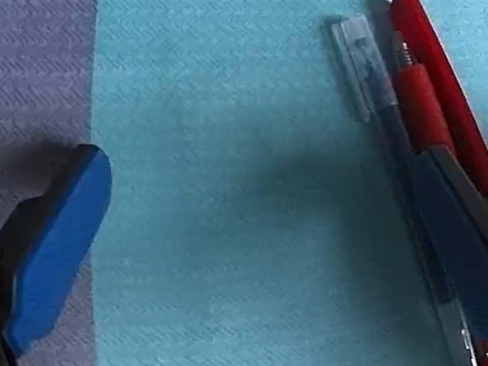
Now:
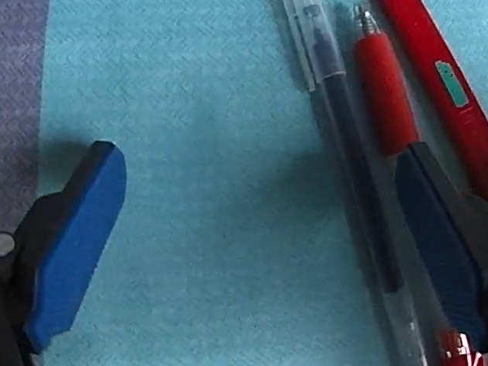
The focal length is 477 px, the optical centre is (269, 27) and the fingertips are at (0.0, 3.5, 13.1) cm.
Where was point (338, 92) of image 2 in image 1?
[392, 124]
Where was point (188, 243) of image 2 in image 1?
[246, 273]
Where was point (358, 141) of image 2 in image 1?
[409, 170]
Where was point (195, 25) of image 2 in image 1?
[248, 55]
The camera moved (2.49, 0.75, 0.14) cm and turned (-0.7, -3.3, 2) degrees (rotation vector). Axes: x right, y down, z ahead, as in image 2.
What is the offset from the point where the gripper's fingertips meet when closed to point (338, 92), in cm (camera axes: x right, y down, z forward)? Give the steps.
Same point in image 1: (392, 124)
Lens distortion: small
Without the rotation = (392, 124) rotated by (0.7, 3.3, -2) degrees = (425, 115)
Parallax in x = 425 - 338 = 87 px
Pixels from centre = 425 - 269 = 156 px
Depth = (focal length * move right - pixels from centre * move ahead) / parallax = (477 * 2.49 - 156 * 0.14) / 87 = (1187.73 - 21.84) / 87 = 1165.89 / 87 = 13.4 cm
Right of the camera = (x - centre x) * depth / focal length = (338 - 269) * 13.4 / 477 = 1.9 cm
Down from the camera = (y - centre y) * depth / focal length = (92 - 27) * 13.4 / 477 = 1.8 cm
Offset = (right, down, depth) - fingertips = (1.9, 1.8, 13.4) - (0.0, 3.5, 13.1) = (1.9, -1.7, 0.3) cm
Is that point where the fingertips would close? maybe
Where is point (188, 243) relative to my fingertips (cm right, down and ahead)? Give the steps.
Same point in image 1: (246, 273)
Lens distortion: large, but it has little effect on this depth
Without the rotation = (246, 273) rotated by (0.7, 3.3, -2) degrees = (282, 266)
Parallax in x = 282 - 188 = 94 px
Pixels from centre = 282 - 269 = 13 px
Depth = (focal length * move right - pixels from centre * move ahead) / parallax = (477 * 2.49 - 13 * 0.14) / 94 = (1187.73 - 1.82) / 94 = 1185.91 / 94 = 12.6 cm
Right of the camera ≈ -2.3 cm
Down from the camera ≈ 6.3 cm
Offset = (right, down, depth) - fingertips = (-2.3, 6.3, 12.6) - (0.0, 3.5, 13.1) = (-2.3, 2.8, -0.5) cm
Is that point where the fingertips would close? no
